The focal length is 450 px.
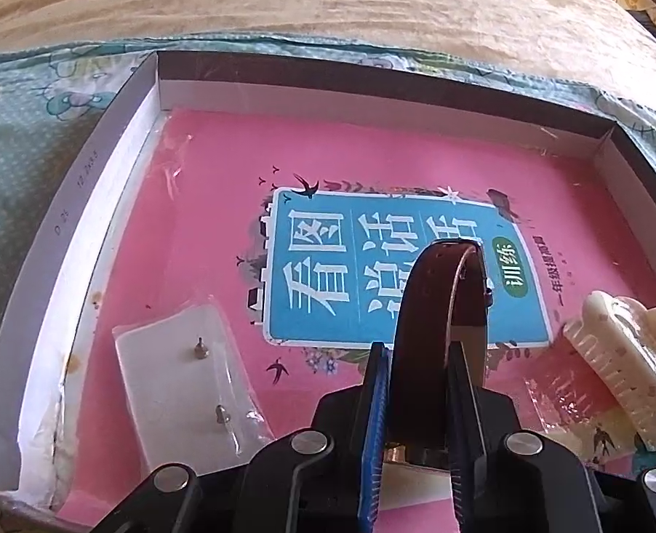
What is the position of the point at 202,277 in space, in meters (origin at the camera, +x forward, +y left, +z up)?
(0.176, 0.051, -0.005)

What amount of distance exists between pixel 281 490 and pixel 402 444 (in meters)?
0.050

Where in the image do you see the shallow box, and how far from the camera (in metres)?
(73, 195), 0.155 metres

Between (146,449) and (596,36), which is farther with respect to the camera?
(596,36)

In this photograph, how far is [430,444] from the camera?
0.343 ft

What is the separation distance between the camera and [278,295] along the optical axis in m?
0.172

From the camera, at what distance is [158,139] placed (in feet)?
0.729

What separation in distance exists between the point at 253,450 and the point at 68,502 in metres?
0.069

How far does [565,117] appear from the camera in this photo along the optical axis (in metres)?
0.249

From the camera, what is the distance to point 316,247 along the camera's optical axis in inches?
7.46

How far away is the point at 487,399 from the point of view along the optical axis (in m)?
0.088

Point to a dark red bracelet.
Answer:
(437, 297)

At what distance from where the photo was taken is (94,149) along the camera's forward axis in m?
0.169

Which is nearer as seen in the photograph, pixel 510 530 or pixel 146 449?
pixel 510 530

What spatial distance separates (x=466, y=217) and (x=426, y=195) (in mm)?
23

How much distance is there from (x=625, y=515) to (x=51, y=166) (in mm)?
259

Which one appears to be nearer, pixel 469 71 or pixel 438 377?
pixel 438 377

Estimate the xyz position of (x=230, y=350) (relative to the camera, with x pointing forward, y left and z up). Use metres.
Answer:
(0.145, 0.033, -0.027)

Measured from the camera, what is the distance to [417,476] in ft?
0.442
